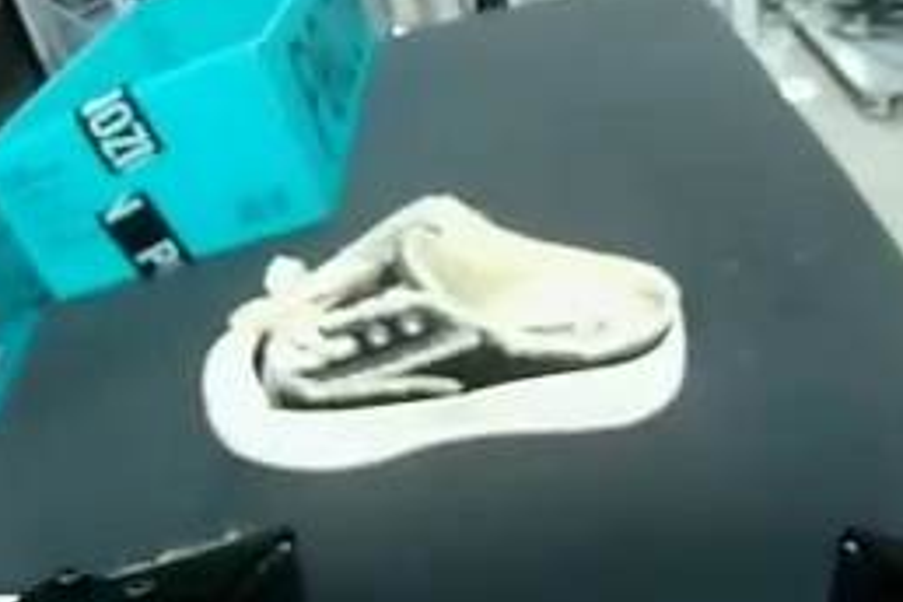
Prompt: After mirroring the image top-to-bottom, which would appear higher, the shoebox at pixel (197, 134) or the shoe at pixel (453, 327)?
Response: the shoe

Prompt: Which side of the shoebox at pixel (197, 134), right or left in the camera view, faces away from the shoe at pixel (453, 327)?
Response: left

Prompt: Would a line sliding down from the top of the photo reach the shoebox at pixel (197, 134) before the shoe at pixel (453, 327)?
Response: yes

Prompt: To correct an aim that landed on the shoe at pixel (453, 327) when the shoebox at pixel (197, 134) was the target, which way in the image should it move, left or right?
Response: left

